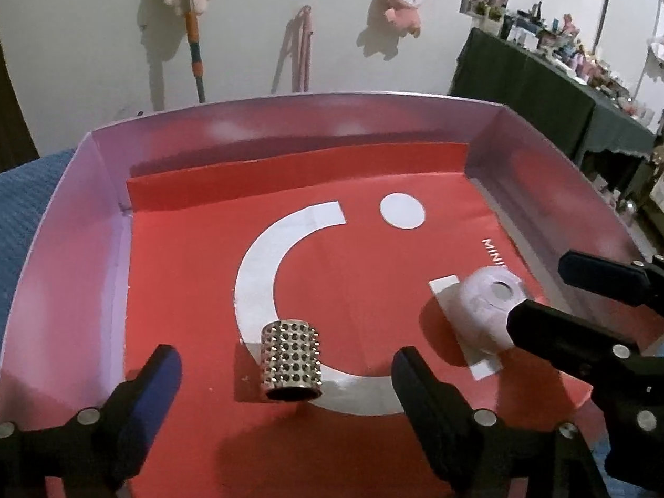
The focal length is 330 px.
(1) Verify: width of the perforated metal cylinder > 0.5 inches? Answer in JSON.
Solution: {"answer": true}
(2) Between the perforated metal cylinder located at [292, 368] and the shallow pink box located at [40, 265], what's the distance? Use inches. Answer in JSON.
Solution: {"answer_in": 4.3}
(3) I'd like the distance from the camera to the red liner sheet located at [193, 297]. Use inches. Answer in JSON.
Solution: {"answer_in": 6.6}
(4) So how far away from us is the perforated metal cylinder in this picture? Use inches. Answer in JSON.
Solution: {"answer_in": 4.7}
